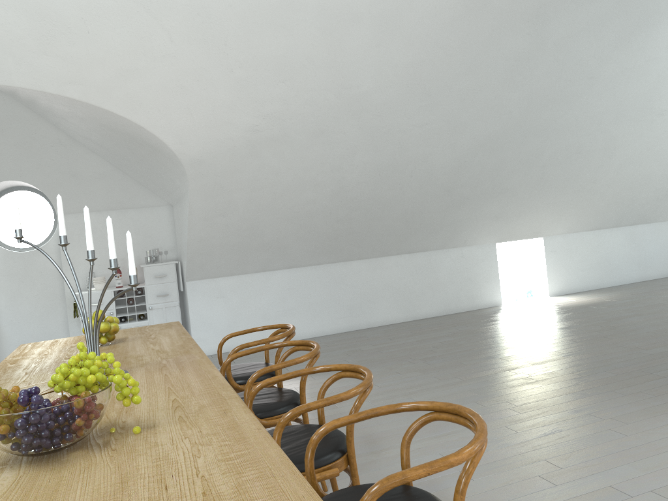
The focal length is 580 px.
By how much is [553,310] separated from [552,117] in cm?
255

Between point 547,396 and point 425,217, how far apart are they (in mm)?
3463

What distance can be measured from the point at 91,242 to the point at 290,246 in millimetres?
4480

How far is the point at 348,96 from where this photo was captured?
17.3ft

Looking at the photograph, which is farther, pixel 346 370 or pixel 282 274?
pixel 282 274

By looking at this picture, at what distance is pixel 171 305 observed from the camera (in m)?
6.99

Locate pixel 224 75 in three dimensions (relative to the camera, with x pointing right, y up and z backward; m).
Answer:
(-0.89, 1.28, -4.69)

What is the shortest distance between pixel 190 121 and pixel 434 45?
223cm

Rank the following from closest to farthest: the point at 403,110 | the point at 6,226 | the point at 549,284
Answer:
1. the point at 403,110
2. the point at 549,284
3. the point at 6,226

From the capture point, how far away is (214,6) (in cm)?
419

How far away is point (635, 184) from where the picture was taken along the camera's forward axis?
817cm

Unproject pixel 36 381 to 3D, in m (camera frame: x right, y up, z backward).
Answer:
(-1.32, -0.66, -2.56)

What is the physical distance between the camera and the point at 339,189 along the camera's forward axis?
20.7ft

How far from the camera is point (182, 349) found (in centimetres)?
297

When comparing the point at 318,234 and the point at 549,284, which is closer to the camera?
the point at 318,234

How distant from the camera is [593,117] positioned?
662 centimetres

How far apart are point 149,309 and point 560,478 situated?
207 inches

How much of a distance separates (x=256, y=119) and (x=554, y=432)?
3.44 metres

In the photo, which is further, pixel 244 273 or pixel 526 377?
pixel 244 273

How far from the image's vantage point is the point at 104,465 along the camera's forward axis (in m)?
1.46

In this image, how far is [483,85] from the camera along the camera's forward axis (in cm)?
567

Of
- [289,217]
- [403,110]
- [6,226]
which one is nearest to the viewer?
[403,110]

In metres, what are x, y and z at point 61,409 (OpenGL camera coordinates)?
(-0.70, -0.45, -1.48)
